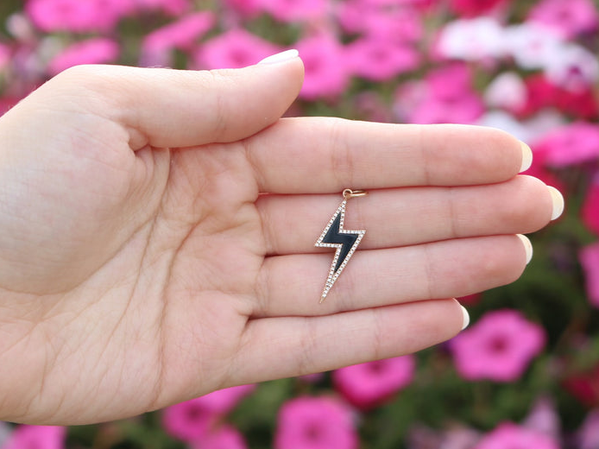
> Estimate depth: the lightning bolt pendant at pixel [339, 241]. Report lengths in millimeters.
Estimated at 337 mm.
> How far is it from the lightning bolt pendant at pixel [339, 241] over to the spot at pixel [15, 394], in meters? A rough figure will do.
About 0.09 m apart.
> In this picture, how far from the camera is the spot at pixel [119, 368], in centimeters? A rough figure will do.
That's 33 cm.
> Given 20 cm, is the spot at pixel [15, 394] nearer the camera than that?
No.
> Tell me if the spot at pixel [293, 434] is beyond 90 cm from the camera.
No.
